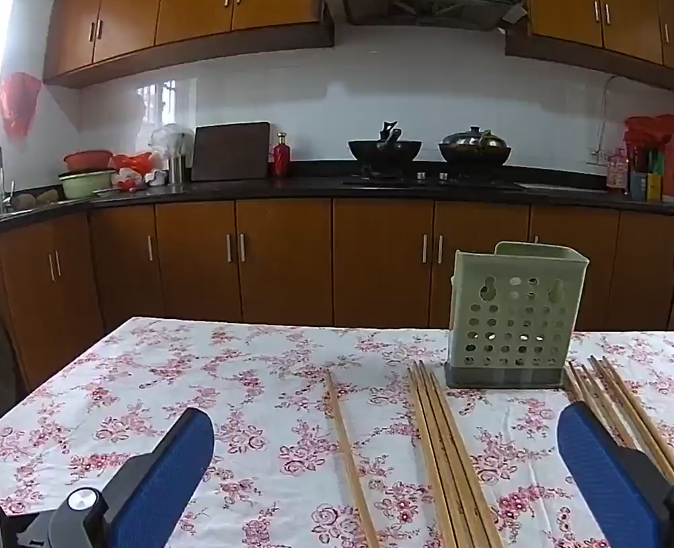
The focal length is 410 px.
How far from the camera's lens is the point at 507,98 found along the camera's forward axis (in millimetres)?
1838

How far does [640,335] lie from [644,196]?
5.520ft

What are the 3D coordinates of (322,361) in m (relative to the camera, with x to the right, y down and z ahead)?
(-0.017, 0.097, 0.457)

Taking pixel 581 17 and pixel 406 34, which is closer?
pixel 581 17

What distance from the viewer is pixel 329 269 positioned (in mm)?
1577

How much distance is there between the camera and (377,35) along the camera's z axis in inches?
72.51

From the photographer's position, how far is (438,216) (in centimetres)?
148.0

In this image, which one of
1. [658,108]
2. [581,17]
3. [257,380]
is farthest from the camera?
[658,108]

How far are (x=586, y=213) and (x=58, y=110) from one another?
2786 millimetres

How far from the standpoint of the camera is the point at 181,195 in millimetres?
1577

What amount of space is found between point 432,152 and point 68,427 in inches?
76.31

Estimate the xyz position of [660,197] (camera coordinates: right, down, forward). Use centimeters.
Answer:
(161.2, -41.0, 159.8)

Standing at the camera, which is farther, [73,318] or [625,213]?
[73,318]

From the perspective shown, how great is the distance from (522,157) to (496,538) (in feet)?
6.677

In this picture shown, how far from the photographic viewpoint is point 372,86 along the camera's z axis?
1.909 m

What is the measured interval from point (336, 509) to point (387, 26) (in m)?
2.129

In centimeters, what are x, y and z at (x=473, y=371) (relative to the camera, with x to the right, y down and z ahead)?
(13.7, 9.8, 39.4)

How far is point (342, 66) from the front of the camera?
1903mm

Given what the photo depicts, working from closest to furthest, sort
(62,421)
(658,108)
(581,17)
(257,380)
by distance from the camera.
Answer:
(62,421) < (257,380) < (581,17) < (658,108)

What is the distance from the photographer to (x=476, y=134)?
1.597m

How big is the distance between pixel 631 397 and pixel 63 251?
6.127ft

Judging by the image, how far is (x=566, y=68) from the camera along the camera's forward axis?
5.730 ft
